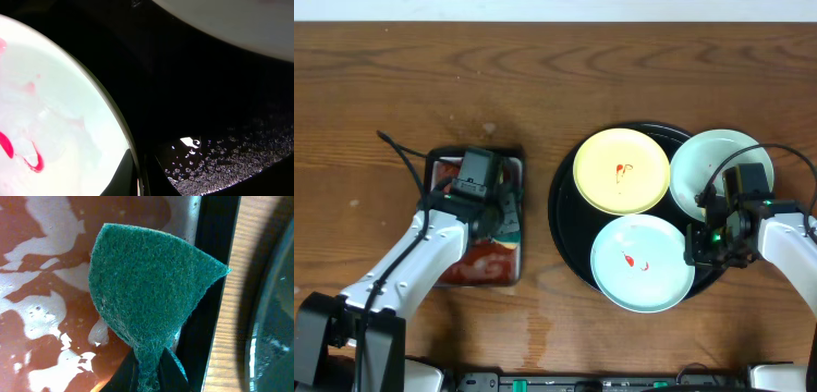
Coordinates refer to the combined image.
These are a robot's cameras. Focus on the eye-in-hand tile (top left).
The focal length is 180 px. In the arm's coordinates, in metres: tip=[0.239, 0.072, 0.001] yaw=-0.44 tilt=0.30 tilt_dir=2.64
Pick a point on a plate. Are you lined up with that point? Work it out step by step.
Plate: pixel (33, 113)
Going straight down, the gripper lands at: (141, 146)
Offset right in the image ≈ -0.068 m
Offset up in the image ≈ 0.015 m
Image right, in the arm's axes = (cos(yaw), sin(yaw)) = (cos(-0.44), sin(-0.44)) = (0.905, -0.426)
Image up, in the arm's axes = (-sin(yaw), cos(yaw)) = (0.426, 0.905)
Move = offset right * image right + offset up * image up = -0.068 * (0.905, -0.426) + 0.015 * (0.426, 0.905) = (-0.055, 0.043) m
Goal = tip + move = (0.239, 0.072) + (-0.055, 0.043) = (0.184, 0.115) m
Length of the move = sqrt((-0.055)^2 + 0.043^2) = 0.070 m
Lined up (within 0.02 m)? 0.070 >= 0.02, so no
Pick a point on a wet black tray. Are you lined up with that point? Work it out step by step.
Wet black tray: pixel (218, 131)
Going straight down, the gripper lands at: (141, 146)
Offset right in the image ≈ 0.040 m
Offset up in the image ≈ 0.019 m
Image right, in the arm's axes = (cos(yaw), sin(yaw)) = (cos(-0.44), sin(-0.44)) = (0.905, -0.426)
Image up, in the arm's axes = (-sin(yaw), cos(yaw)) = (0.426, 0.905)
Move = offset right * image right + offset up * image up = 0.040 * (0.905, -0.426) + 0.019 * (0.426, 0.905) = (0.044, 0.000) m
Goal = tip + move = (0.239, 0.072) + (0.044, 0.000) = (0.283, 0.072) m
Length of the move = sqrt(0.044^2 + 0.000^2) = 0.044 m
Lined up (within 0.02 m)? 0.044 >= 0.02, so no
